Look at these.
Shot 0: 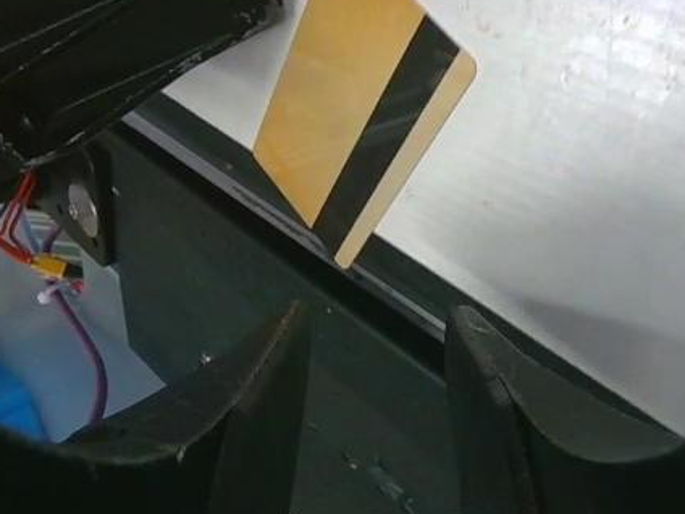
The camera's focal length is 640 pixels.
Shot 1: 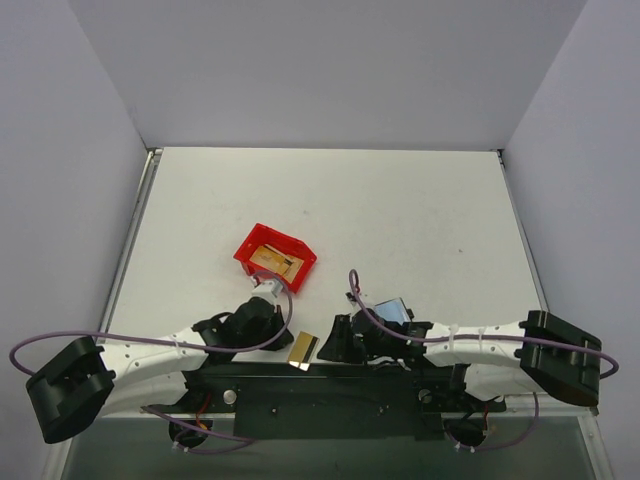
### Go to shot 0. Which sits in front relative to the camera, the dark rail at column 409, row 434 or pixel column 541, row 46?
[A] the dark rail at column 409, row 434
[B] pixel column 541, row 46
B

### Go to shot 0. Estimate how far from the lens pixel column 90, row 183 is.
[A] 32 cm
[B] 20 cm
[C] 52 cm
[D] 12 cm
A

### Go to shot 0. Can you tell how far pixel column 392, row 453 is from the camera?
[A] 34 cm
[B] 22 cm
B

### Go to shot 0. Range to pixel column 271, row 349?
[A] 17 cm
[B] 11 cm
B

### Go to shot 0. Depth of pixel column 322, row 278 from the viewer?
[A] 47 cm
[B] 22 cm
B

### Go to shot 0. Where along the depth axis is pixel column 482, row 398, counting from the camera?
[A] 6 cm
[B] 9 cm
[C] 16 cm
B

